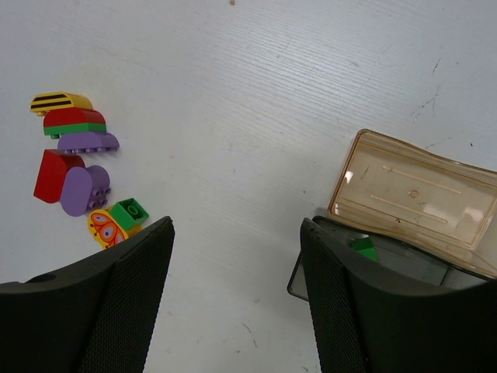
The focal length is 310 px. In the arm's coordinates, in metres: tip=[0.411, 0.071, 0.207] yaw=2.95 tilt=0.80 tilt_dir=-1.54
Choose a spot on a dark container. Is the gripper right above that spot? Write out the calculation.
Dark container: pixel (299, 283)
Going straight down, the gripper lands at: (283, 187)
Gap right in the picture ≈ 0.023 m
Gap up in the picture ≈ -0.082 m
Picture right, in the arm's axes = (cos(yaw), sin(yaw)) = (cos(2.95), sin(2.95)) = (-0.982, 0.190)
Picture up, in the arm's axes = (-sin(yaw), cos(yaw)) = (-0.190, -0.982)
Move = gap right · picture right + gap up · picture up = 0.023 · (-0.982, 0.190) + (-0.082) · (-0.190, -0.982) = (-0.007, 0.085) m
Target = tip + move = (0.411, 0.071) + (-0.007, 0.085) = (0.404, 0.156) m
Length of the move = √((-0.007)² + 0.085²) = 0.085 m
Lined up (within 0.02 m)? 0.085 ≥ 0.02, so no
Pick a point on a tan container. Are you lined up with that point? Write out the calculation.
Tan container: pixel (412, 194)
Going straight down, the gripper lands at: (283, 187)
Gap right in the picture ≈ 0.132 m
Gap up in the picture ≈ -0.003 m
Picture right, in the arm's axes = (cos(yaw), sin(yaw)) = (cos(2.95), sin(2.95)) = (-0.982, 0.190)
Picture up, in the arm's axes = (-sin(yaw), cos(yaw)) = (-0.190, -0.982)
Move = gap right · picture right + gap up · picture up = 0.132 · (-0.982, 0.190) + (-0.003) · (-0.190, -0.982) = (-0.129, 0.028) m
Target = tip + move = (0.411, 0.071) + (-0.129, 0.028) = (0.282, 0.099) m
Length of the move = √((-0.129)² + 0.028²) = 0.132 m
Lined up (within 0.02 m)? 0.132 ≥ 0.02, so no
